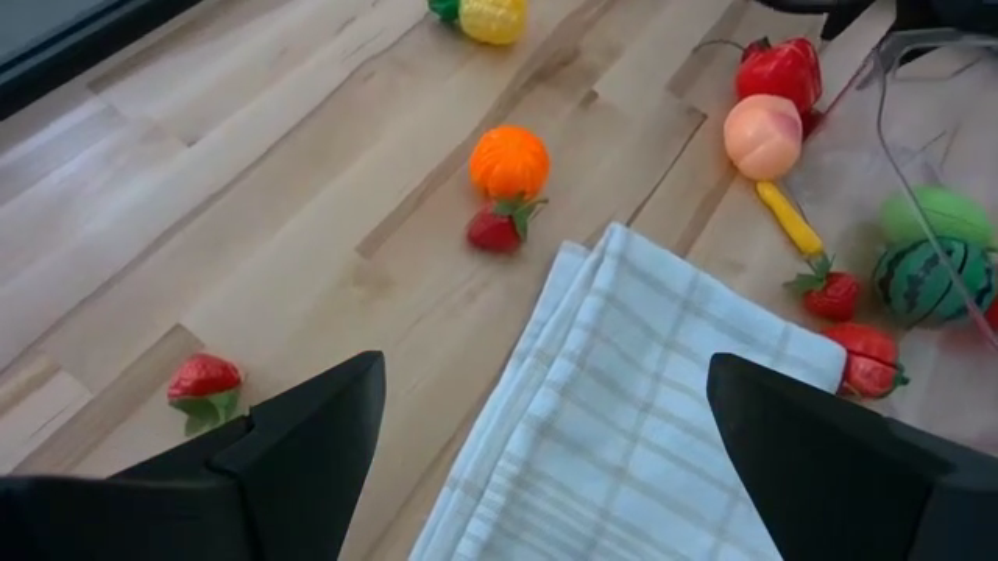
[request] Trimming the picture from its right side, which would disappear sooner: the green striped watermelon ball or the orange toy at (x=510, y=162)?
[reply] the green striped watermelon ball
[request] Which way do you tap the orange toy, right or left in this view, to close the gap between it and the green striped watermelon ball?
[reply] right
